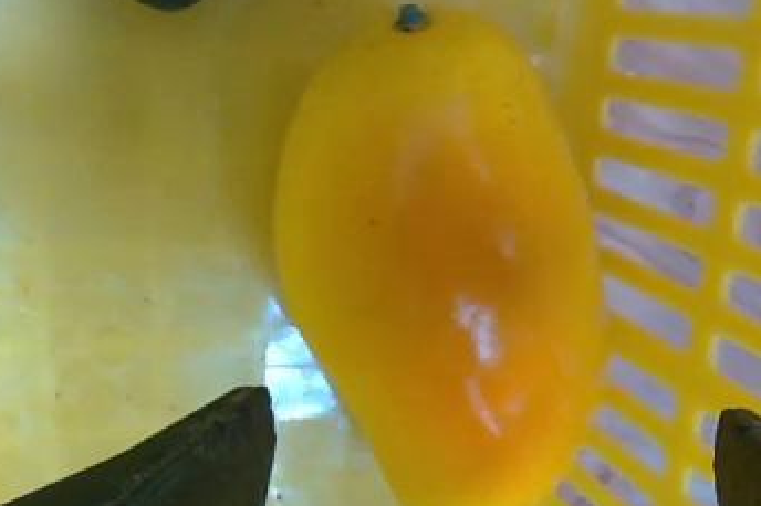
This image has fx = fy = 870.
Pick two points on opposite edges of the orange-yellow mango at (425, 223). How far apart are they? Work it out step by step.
Real span: about 10.7 cm
Edges: (353, 47), (539, 499)
Span in the image = sqrt((539 - 353)^2 + (499 - 47)^2) = 489 px
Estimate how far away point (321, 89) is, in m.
0.18
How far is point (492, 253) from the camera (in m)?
0.17
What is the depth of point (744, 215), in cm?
18.1
